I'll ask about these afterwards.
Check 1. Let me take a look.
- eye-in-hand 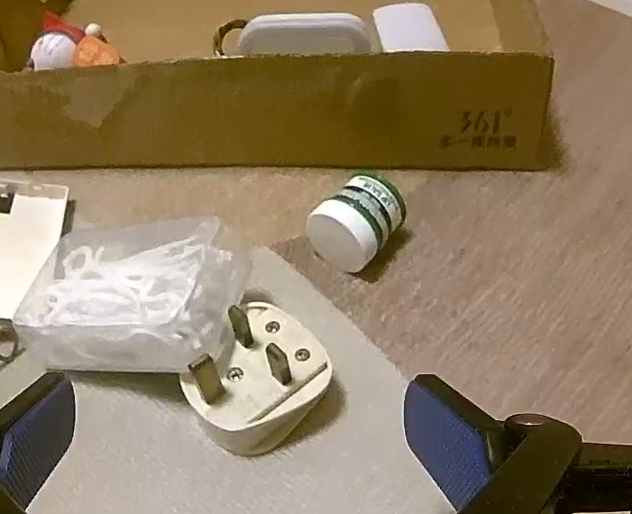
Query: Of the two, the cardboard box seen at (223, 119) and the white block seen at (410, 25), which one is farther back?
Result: the white block
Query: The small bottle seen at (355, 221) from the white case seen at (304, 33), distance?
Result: ~0.095 m
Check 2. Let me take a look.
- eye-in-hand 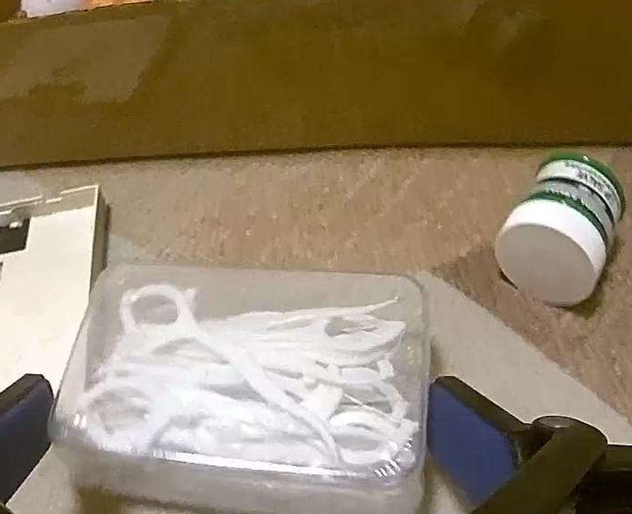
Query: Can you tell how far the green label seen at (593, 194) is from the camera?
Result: ~0.173 m
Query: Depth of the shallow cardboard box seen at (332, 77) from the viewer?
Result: ~0.202 m
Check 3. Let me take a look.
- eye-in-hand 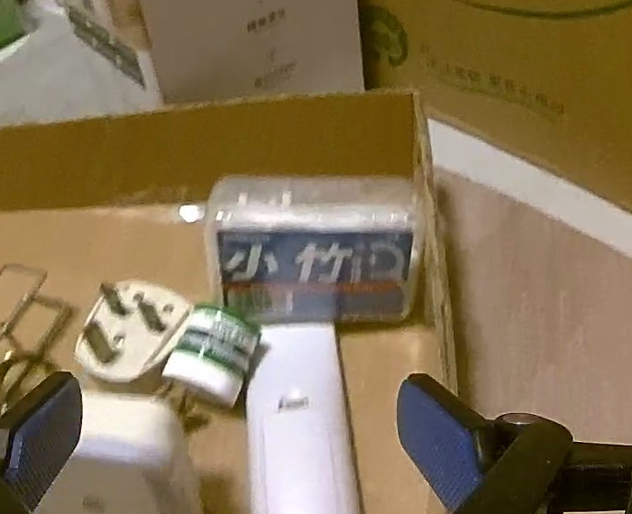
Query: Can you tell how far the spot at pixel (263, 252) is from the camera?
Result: ~0.254 m
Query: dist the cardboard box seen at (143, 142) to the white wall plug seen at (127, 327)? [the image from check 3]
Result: ~0.101 m
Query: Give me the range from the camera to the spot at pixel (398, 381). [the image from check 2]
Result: ~0.126 m
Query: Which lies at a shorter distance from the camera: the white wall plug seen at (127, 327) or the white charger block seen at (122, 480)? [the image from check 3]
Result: the white charger block
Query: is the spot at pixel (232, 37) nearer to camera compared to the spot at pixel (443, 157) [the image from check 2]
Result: yes
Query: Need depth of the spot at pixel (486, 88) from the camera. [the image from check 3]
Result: ~0.347 m
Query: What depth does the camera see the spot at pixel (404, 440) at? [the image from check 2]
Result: ~0.120 m
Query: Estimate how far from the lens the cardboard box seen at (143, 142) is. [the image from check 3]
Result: ~0.325 m
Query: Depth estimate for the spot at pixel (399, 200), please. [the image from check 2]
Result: ~0.212 m
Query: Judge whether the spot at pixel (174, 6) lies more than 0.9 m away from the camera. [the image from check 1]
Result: no
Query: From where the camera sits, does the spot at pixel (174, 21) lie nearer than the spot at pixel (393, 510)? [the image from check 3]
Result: no
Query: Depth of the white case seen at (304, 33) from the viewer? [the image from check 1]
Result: ~0.296 m
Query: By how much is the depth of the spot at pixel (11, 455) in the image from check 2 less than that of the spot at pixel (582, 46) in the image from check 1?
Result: 0.283 m
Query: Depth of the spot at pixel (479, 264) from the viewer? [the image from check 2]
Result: ~0.195 m
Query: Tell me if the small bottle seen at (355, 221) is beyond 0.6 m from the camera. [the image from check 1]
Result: no
